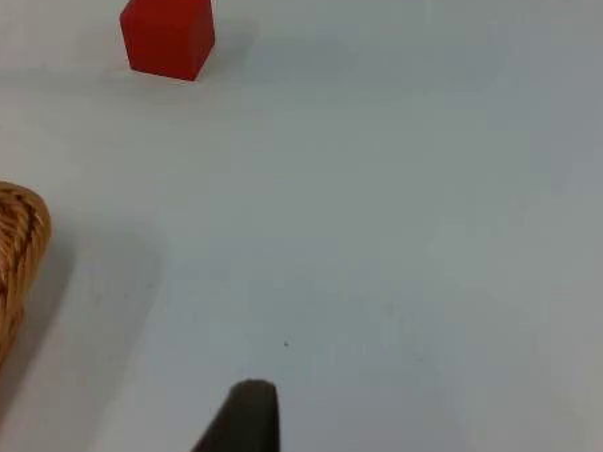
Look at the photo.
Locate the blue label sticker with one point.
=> I can't answer that: there isn't a blue label sticker in the photo.
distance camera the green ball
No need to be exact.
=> I'd need a view that shows the green ball, and this one doesn't.
